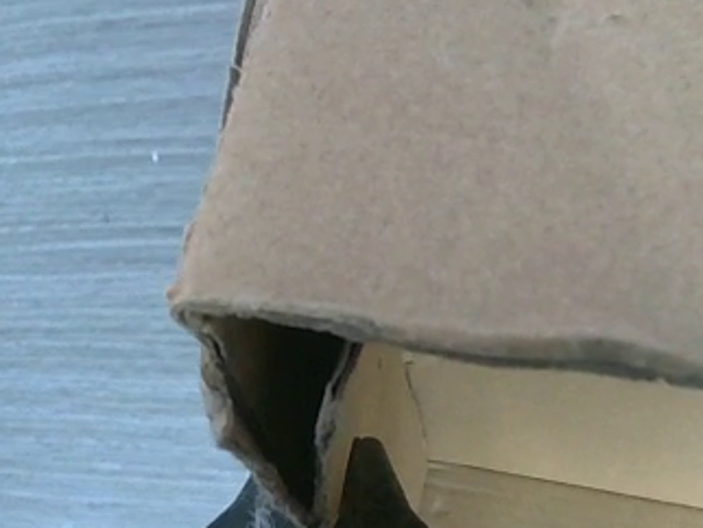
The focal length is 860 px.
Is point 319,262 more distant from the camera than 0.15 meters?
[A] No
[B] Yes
A
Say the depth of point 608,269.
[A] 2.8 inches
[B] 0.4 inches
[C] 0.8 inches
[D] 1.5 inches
A
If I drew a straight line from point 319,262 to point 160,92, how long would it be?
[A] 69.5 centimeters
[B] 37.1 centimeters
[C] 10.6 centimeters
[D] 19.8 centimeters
D
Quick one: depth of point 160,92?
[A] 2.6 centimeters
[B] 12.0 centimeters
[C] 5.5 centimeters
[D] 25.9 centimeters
D
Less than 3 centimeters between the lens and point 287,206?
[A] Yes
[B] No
B
